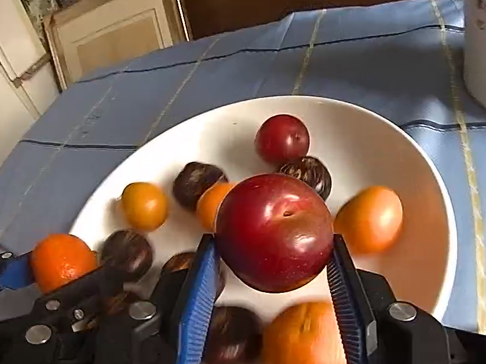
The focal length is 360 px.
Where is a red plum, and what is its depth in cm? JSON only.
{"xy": [275, 232], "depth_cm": 10.9}
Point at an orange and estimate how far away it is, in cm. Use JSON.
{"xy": [62, 261], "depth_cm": 15.0}
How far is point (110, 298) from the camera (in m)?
0.158
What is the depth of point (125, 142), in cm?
38.0
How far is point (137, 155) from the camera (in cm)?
28.5
